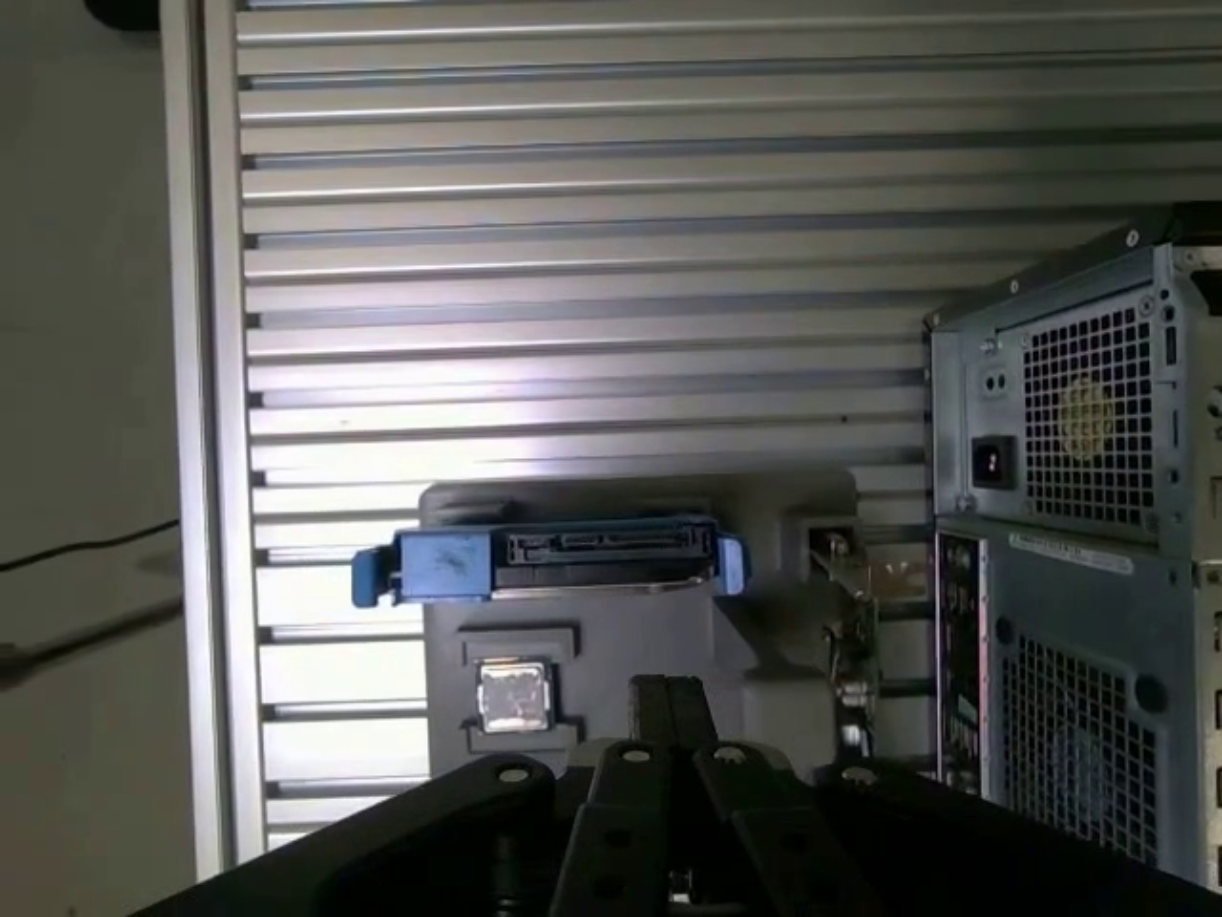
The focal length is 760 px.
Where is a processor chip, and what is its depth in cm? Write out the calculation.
Pixel: (516, 688)
Edge pixels: (478, 697), (550, 697)
Size in the image = 550 - 478 = 72 px
Physical size ≈ 3.5 cm
Distance = focal length * physical size / size in the image = 760 * 3.5 / 72 = 36.9 cm
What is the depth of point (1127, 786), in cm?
23.9
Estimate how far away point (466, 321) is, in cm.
37.8
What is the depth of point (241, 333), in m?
0.377
